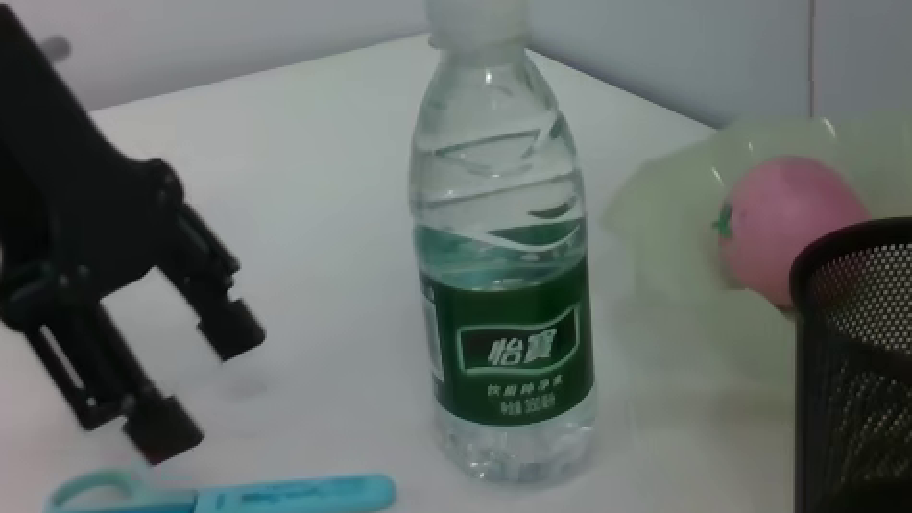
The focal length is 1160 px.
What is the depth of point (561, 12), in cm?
84.1
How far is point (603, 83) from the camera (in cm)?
81.1
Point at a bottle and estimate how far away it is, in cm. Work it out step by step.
Pixel: (496, 187)
Edge pixels: (416, 233), (584, 219)
Span in the image = √((584 - 416)² + (233 - 219)²) = 169 px
Actual span ≈ 5.6 cm
Depth = focal length · actual span / span in the image = 1160 · 5.6 / 169 = 38.4 cm
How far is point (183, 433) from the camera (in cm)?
39.0
